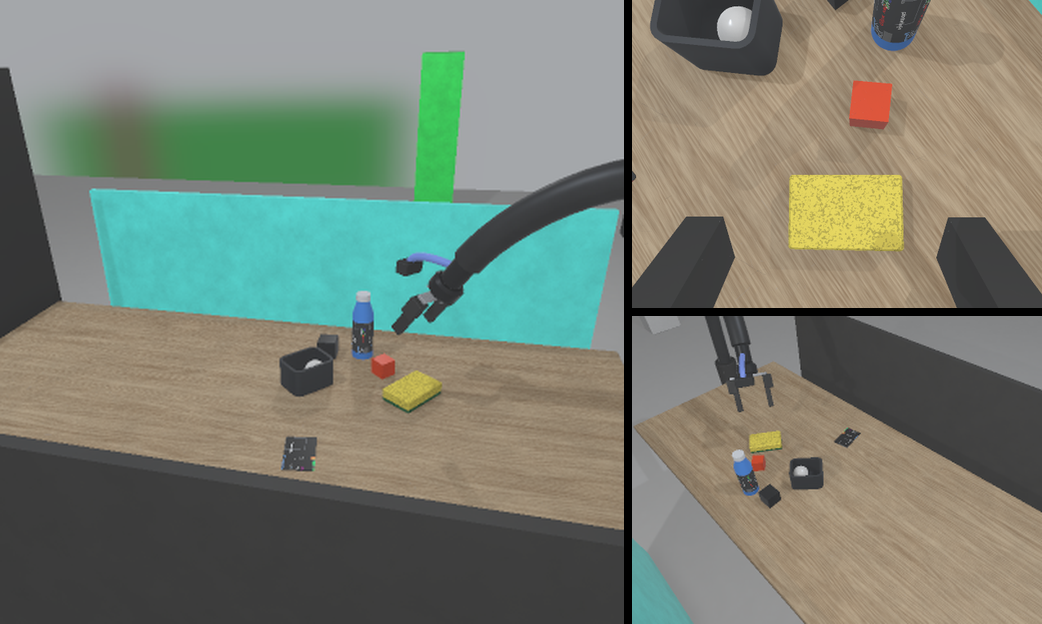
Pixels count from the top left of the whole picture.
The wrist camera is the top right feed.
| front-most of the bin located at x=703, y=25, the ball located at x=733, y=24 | The ball |
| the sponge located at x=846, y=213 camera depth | 21.2 cm |
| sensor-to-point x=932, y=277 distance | 22.8 cm |
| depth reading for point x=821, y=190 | 21.6 cm |
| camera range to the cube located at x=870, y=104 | 21.1 cm |
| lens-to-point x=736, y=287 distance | 23.9 cm |
